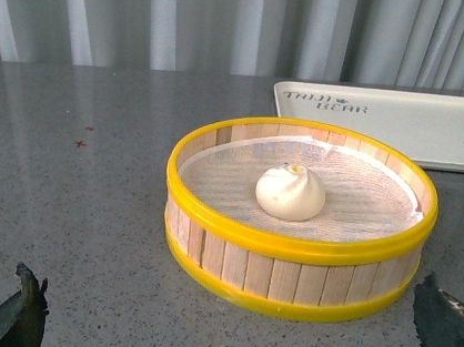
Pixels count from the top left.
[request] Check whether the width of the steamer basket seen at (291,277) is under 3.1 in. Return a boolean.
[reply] false
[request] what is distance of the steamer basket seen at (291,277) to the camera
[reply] 0.291 m
